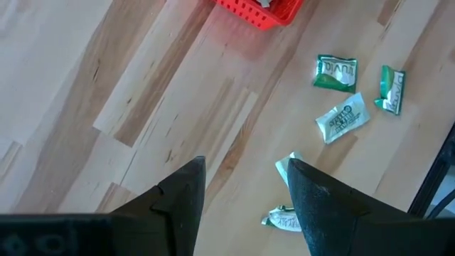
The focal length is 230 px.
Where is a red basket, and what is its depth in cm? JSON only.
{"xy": [264, 18], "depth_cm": 20.5}
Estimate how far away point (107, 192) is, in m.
0.231
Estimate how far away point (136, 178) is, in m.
0.234
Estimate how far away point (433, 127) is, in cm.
27.4
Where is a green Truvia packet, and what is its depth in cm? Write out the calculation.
Location: (337, 68)
Edges: (334, 89), (339, 57)
Size in the image = √((339 - 334)² + (89 - 57)²) = 32 px
Actual size ≈ 3.5 cm
Depth = focal length · actual size / size in the image = 230 · 3.5 / 32 = 25.2 cm
